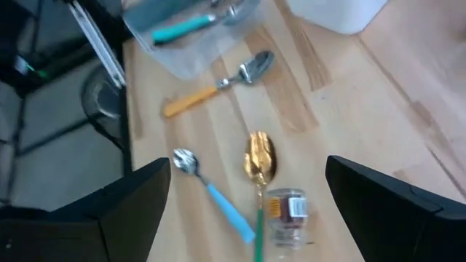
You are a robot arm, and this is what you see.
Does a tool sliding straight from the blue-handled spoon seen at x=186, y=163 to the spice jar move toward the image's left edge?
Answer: no
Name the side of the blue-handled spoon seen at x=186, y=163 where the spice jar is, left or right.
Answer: right
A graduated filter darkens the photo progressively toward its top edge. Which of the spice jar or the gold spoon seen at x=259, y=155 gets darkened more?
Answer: the gold spoon
